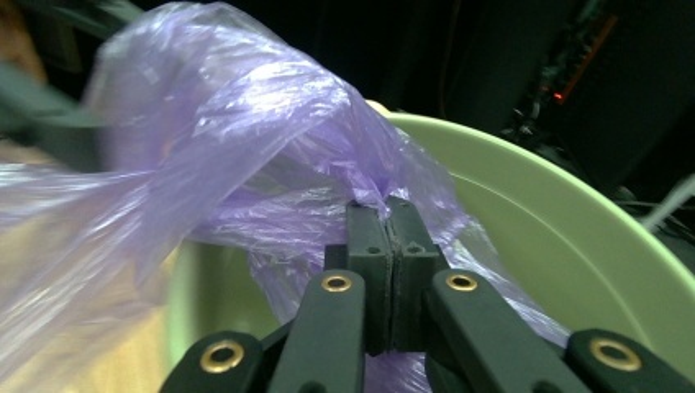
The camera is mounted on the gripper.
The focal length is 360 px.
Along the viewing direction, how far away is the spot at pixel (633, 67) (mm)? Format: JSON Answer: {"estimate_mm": 1456}
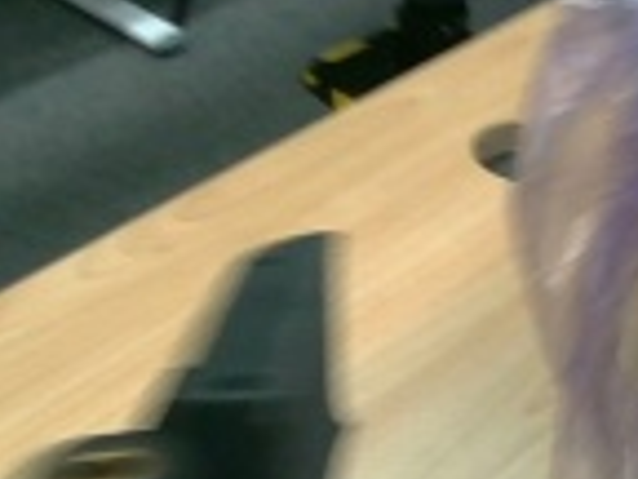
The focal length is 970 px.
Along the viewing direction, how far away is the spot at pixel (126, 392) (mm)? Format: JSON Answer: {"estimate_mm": 338}
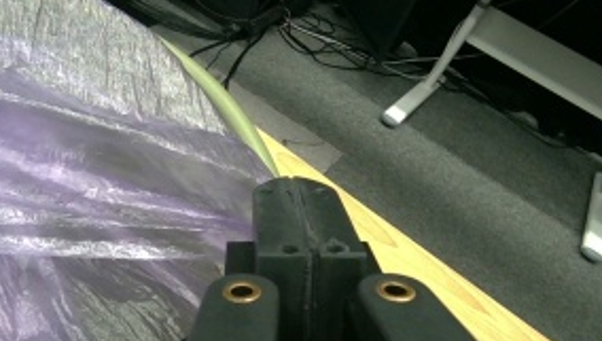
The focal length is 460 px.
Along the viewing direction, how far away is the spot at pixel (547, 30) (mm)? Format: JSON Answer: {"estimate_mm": 1756}
